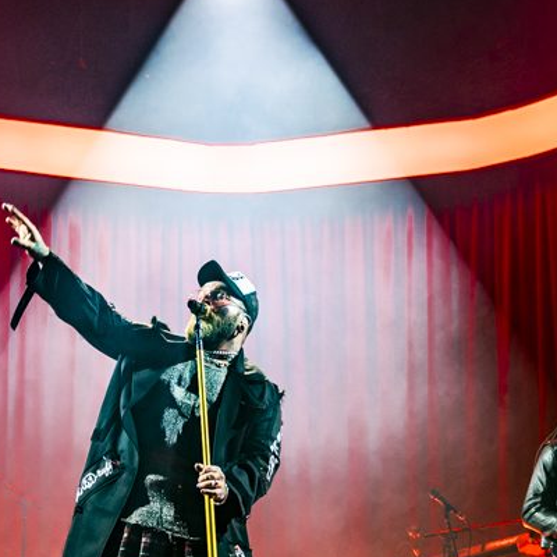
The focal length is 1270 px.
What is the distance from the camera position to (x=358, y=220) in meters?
7.12

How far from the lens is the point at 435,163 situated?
276 inches

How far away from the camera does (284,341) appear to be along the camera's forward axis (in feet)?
23.2

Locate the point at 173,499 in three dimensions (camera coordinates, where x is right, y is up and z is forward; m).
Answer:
(-0.29, -0.62, 3.54)

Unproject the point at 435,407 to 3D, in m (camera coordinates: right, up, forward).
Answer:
(0.83, -0.69, 6.81)

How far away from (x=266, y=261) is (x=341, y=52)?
120 centimetres

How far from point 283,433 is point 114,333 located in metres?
3.48

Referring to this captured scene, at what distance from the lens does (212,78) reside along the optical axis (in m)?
7.15

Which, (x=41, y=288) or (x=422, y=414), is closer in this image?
(x=41, y=288)

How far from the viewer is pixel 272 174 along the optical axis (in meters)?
7.22

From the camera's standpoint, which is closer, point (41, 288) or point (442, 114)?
point (41, 288)

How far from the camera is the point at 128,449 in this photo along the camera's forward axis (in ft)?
11.7

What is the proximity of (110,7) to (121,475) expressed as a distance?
3944 millimetres

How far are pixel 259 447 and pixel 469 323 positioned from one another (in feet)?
10.7

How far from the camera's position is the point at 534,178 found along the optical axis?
6769mm

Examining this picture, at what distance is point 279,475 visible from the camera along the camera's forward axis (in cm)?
699

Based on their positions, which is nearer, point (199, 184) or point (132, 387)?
point (132, 387)

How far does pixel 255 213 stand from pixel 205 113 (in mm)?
623

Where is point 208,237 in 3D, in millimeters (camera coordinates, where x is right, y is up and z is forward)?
(-397, 230, 7197)

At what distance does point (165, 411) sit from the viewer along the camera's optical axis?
3.68 m

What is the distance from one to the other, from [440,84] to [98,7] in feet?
6.17
